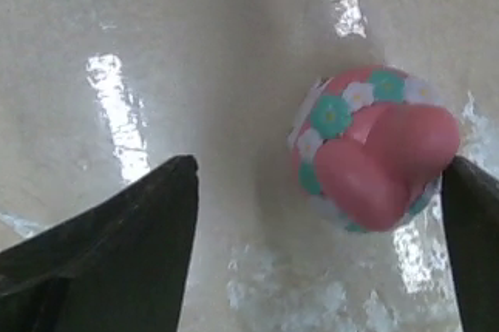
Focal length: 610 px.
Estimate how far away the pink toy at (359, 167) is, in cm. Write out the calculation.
Physical size ≈ 4.0 cm
Opposite edges: (335, 220), (404, 75)
Apparent size = √((404 - 335)² + (220 - 75)²) = 161 px
Distance = focal length × physical size / apparent size = 610 × 4.0 / 161 = 15.2 cm
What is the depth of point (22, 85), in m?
0.191
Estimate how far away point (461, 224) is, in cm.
12.7
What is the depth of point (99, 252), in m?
0.086
